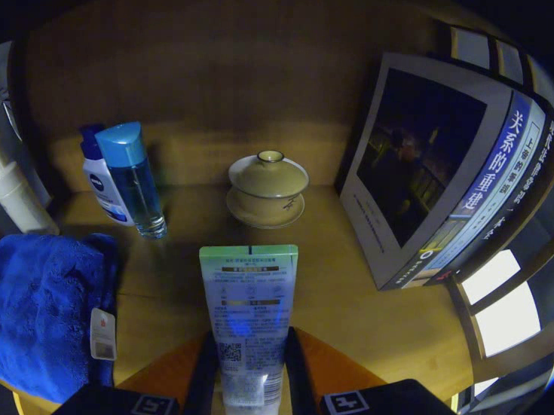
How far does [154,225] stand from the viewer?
24.2 cm

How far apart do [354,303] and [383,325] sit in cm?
4.0

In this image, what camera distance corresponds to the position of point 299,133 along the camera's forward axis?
29.9 cm

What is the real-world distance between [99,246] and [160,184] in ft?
0.543

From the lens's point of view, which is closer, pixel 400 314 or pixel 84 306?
pixel 84 306

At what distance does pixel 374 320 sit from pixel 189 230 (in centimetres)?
22.8

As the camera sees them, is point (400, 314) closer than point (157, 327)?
No

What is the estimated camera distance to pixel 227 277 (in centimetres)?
9.7

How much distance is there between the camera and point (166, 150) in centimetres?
29.0

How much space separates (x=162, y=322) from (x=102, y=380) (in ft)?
0.282

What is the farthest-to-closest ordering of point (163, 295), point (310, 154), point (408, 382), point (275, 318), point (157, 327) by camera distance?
1. point (310, 154)
2. point (163, 295)
3. point (157, 327)
4. point (275, 318)
5. point (408, 382)

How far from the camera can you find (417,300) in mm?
221

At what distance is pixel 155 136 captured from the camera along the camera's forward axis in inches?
10.68

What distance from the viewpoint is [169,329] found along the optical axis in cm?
17.2

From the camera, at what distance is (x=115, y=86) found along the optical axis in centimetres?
20.7

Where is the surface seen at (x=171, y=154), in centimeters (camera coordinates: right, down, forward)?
(-13.4, -8.3, 29.6)

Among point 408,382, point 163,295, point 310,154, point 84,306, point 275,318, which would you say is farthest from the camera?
point 310,154

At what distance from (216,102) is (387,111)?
0.605ft

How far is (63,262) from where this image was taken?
0.435 ft

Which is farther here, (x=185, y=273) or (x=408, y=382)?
(x=185, y=273)

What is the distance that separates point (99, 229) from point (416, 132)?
0.367 meters

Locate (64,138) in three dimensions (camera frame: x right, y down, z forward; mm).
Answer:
(-284, -125, 232)

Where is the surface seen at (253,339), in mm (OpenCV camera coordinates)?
(-10, 74, 105)
